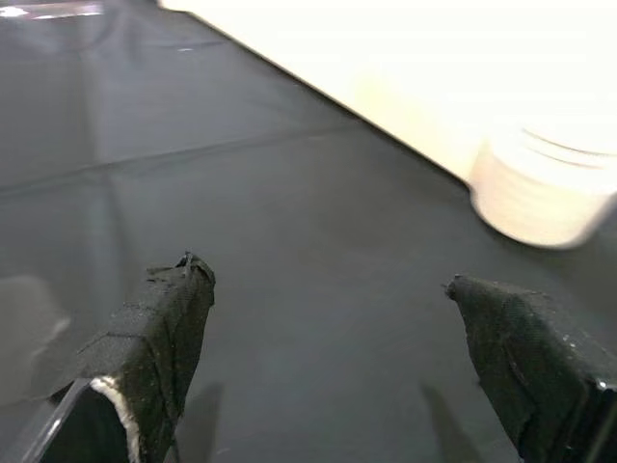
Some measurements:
Question: I need the actual distance from the socket at (545, 193) to pixel (135, 144), not the on-screen one.
Answer: 24.7 cm

Question: The socket at (545, 193) — depth?
Answer: 19.6 cm

Question: Guess how far pixel (291, 300) is from the lens.
Answer: 18.2 cm

Question: Let me check the distance from pixel (291, 300) to pixel (523, 149).
Answer: 14.1 cm

Question: depth of pixel (523, 149)
Answer: 20.3 cm

Question: Compute the depth of pixel (120, 103) in camera coordinates.
Answer: 29.9 cm

Question: Now find how far pixel (120, 103) is from pixel (143, 159).
Answer: 8.1 cm

Question: Measure how far pixel (490, 121) and pixel (444, 106) are from each other.
Answer: 3.2 cm

